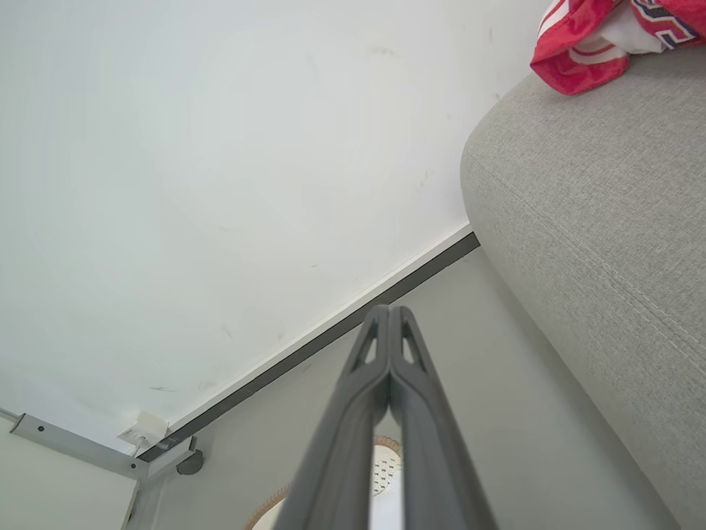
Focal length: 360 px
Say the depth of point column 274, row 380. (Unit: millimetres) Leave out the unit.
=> 957
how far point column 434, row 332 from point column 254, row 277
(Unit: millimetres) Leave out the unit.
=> 396
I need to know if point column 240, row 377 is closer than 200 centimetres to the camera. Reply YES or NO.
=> YES
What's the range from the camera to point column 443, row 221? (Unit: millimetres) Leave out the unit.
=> 754
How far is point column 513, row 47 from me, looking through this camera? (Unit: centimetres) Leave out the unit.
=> 59.0
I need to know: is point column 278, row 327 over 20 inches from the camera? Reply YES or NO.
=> YES
